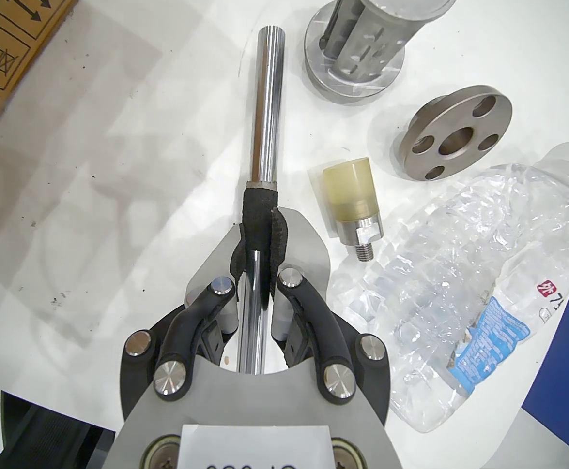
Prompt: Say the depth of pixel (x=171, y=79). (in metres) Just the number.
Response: 0.142

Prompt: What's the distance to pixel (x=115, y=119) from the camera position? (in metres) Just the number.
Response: 0.141

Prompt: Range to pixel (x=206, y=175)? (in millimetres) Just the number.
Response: 151

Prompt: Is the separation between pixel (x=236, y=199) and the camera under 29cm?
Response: Yes.

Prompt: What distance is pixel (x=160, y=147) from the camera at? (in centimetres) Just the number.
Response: 14.6

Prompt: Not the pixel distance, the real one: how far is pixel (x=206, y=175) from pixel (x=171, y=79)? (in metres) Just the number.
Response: 0.069

